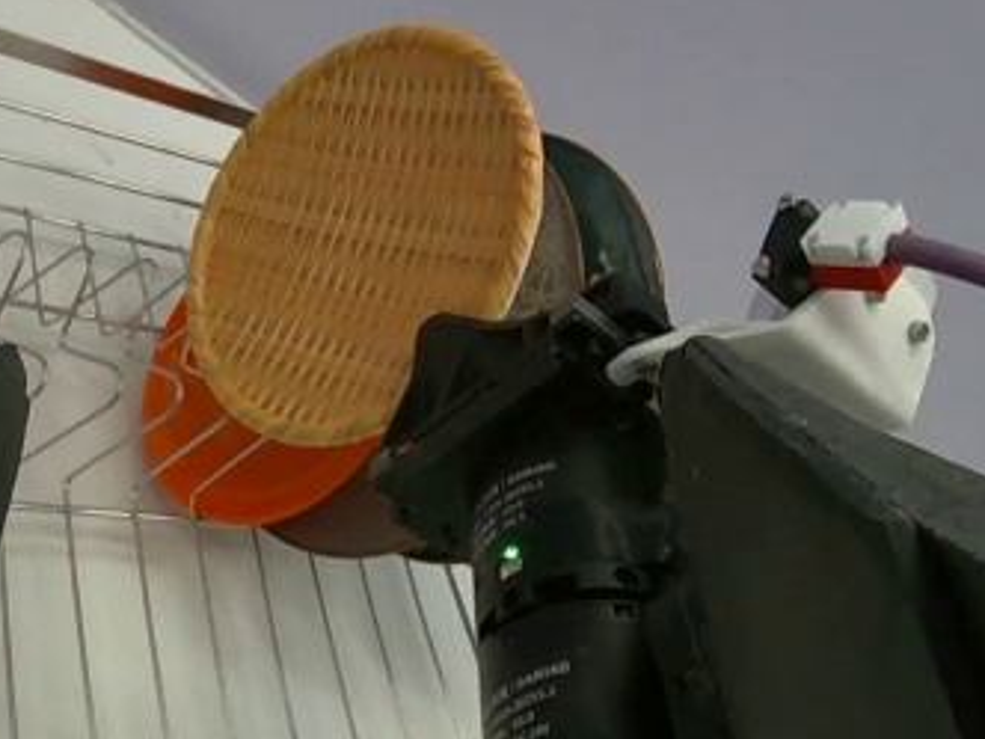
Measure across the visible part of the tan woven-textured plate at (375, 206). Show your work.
True size ≈ 17.6 cm
Edges: (205, 376), (520, 83)
Size in the image = √((520 − 205)² + (376 − 83)²) = 430 px
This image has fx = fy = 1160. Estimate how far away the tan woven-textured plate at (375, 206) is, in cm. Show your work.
Depth = focal length × true size ÷ size in the image = 1160 × 17.6 ÷ 430 = 47.5 cm
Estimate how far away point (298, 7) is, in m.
0.792
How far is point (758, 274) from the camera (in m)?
0.285
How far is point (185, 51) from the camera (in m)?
0.828
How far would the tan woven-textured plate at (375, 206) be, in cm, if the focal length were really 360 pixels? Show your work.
Depth = focal length × true size ÷ size in the image = 360 × 17.6 ÷ 430 = 14.7 cm
